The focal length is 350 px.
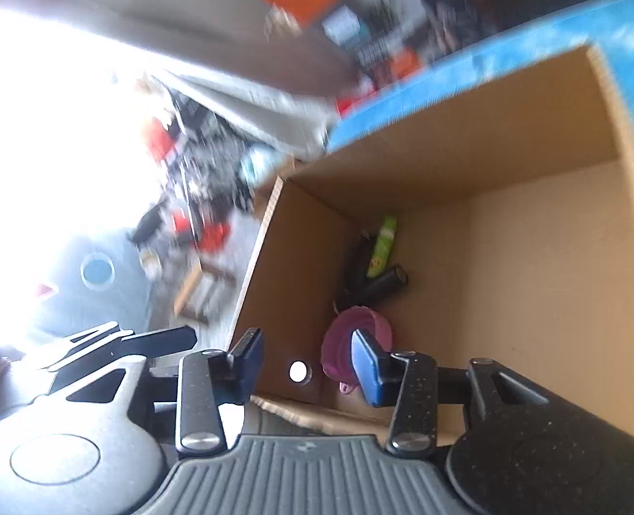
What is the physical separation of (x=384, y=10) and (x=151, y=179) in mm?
1955

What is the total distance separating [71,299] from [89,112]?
49.76 inches

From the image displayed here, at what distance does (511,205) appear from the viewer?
30.5 centimetres

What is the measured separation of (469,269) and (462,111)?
5.67 inches

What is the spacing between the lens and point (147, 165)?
2.087 meters

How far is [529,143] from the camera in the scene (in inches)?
10.33

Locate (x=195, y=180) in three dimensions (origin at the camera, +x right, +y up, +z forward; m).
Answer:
(-0.695, 0.442, 1.944)

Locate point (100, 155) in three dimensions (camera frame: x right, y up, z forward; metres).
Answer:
(-1.469, 0.697, 2.050)

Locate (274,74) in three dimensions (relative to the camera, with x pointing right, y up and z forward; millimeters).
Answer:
(-166, 723, 1281)

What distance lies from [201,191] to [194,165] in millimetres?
239

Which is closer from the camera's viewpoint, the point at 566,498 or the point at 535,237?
the point at 566,498

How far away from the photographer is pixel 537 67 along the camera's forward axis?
199 millimetres

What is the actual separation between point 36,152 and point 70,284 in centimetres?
92.7

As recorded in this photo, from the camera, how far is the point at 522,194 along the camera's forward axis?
0.981ft

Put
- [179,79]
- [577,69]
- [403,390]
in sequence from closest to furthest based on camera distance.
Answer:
[403,390] < [577,69] < [179,79]

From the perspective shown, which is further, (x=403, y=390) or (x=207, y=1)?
(x=207, y=1)

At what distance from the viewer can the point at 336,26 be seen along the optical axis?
914mm

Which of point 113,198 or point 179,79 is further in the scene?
point 113,198

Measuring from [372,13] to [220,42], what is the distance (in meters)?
0.641

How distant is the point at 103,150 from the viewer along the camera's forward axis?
2056 millimetres

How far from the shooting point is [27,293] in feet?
5.738

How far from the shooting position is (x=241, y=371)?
9.9cm

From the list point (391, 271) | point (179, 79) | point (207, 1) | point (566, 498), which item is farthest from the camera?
point (179, 79)
